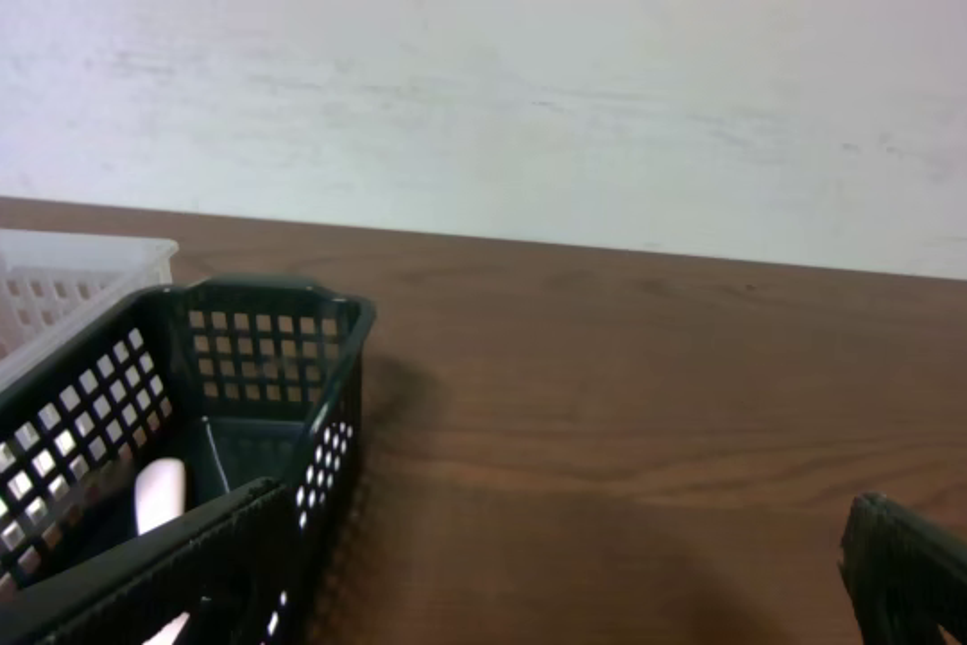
Moving straight along its axis, the tool tip reaches the level of the basket seen at (206, 377) after 21.3 centimetres.
The basket seen at (206, 377) is positioned to the gripper's left.
